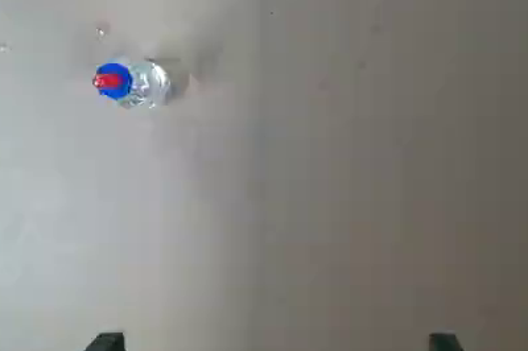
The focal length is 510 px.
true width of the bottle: 2.0 in.
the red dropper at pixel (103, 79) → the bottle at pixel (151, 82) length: 2.5 in.
